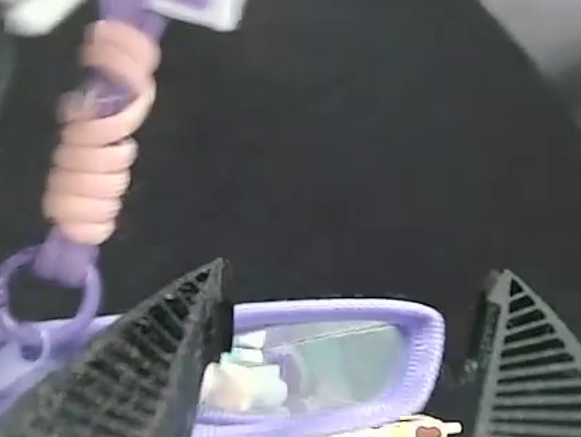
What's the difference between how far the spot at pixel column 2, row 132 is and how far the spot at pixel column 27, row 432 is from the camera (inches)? 11.6 in
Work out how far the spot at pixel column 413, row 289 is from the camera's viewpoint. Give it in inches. 16.4 in
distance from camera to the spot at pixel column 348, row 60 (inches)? 18.3 in
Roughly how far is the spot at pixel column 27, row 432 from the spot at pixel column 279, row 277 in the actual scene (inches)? 12.2 in
